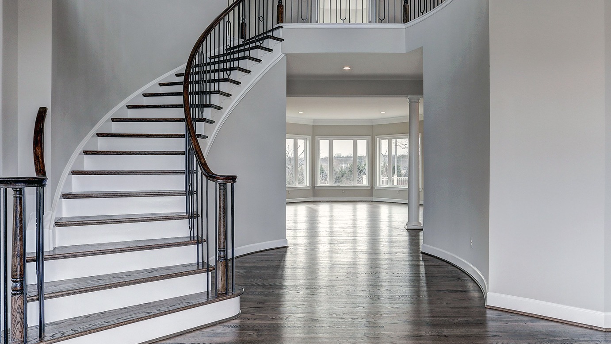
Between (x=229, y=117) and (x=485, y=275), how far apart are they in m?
3.40

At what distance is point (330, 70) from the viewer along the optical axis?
7356 millimetres

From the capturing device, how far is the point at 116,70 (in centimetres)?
553

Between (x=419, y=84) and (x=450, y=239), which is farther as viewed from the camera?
(x=419, y=84)

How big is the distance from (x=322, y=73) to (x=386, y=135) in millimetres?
7166

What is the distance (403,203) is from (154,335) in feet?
36.2

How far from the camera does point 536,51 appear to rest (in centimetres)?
340

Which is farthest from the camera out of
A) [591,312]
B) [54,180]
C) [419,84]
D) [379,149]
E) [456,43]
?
[379,149]

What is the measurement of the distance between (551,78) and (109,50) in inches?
183

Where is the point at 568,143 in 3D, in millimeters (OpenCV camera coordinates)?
(1972, -211, 3261)

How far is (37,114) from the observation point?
3.59m

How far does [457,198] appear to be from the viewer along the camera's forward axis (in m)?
4.93

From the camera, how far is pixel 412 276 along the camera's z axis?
183 inches

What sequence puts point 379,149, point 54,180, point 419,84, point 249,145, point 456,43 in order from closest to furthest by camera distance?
point 54,180, point 456,43, point 249,145, point 419,84, point 379,149

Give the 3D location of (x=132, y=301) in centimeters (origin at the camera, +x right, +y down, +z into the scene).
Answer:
(-120, 91, 330)

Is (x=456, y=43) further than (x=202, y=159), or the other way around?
(x=456, y=43)

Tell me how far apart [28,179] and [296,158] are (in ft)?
40.1

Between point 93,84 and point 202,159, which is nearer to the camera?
point 202,159

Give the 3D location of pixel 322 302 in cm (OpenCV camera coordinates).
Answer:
(15, 110, 385)

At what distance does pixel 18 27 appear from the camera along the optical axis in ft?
11.4

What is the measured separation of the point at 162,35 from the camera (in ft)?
20.5

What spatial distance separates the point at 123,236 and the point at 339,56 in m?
3.86

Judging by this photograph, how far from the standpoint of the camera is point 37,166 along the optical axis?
3.51 m
